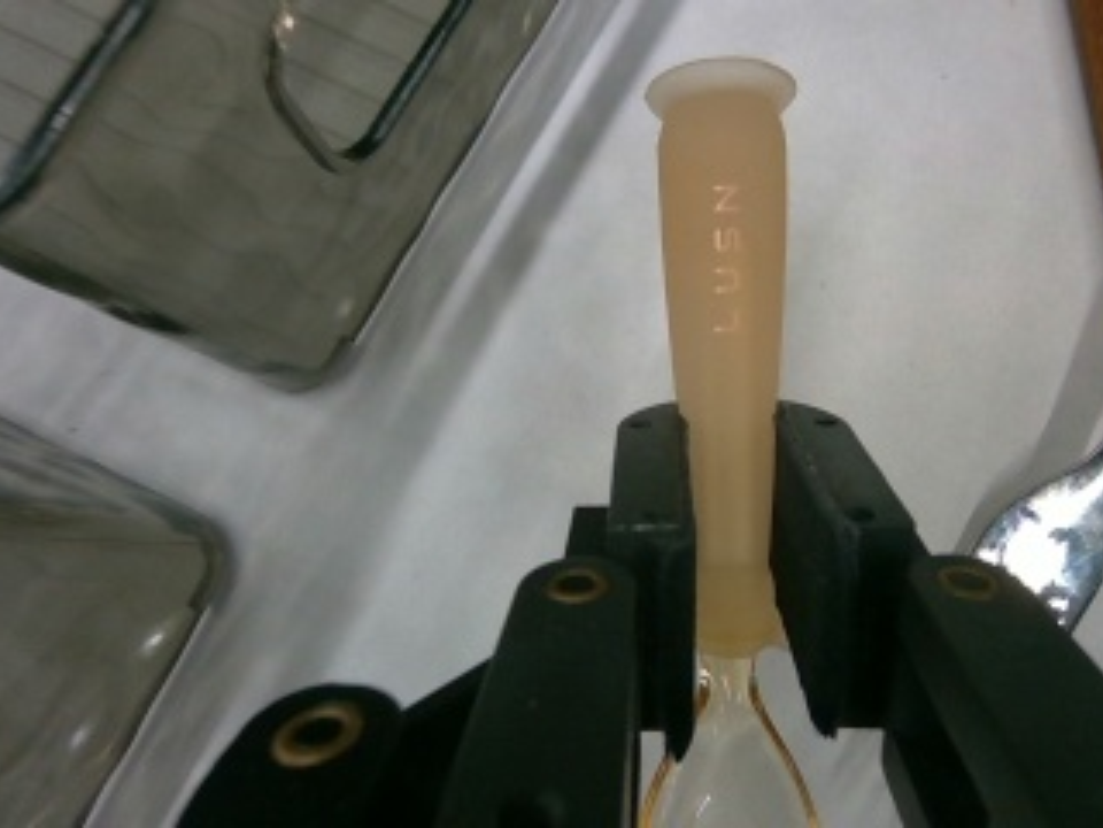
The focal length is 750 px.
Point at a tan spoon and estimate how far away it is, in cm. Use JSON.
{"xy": [718, 98], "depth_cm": 8.6}
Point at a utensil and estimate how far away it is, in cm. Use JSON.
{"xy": [1049, 539], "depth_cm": 13.9}
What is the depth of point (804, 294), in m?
0.150
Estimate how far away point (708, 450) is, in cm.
8.7
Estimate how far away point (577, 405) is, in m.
0.145
